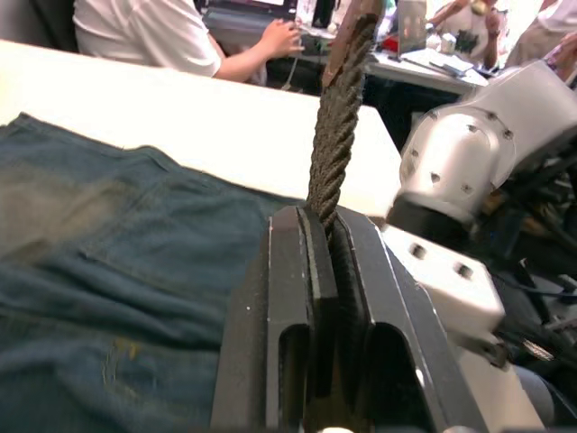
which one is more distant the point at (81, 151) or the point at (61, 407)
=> point at (81, 151)
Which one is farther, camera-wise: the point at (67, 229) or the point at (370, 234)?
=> point at (67, 229)
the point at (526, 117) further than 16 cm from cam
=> yes
